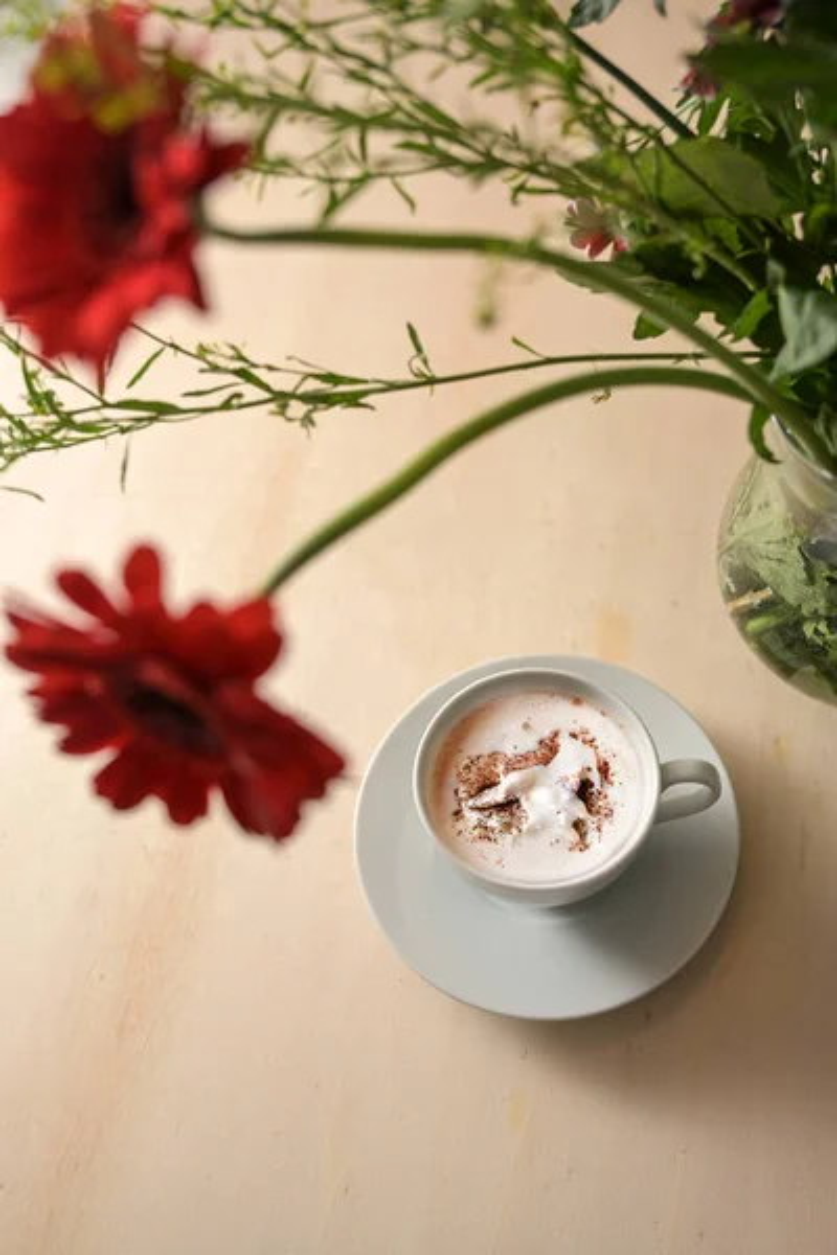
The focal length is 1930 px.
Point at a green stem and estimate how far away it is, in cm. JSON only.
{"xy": [572, 270], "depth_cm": 54.7}
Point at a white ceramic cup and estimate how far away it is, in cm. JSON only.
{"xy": [647, 781], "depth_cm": 74.5}
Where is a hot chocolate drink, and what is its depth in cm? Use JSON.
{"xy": [536, 787], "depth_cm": 75.8}
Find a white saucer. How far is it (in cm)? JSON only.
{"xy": [528, 936], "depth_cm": 76.8}
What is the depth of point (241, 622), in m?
0.492
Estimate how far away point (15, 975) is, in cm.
81.6
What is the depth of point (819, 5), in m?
0.525
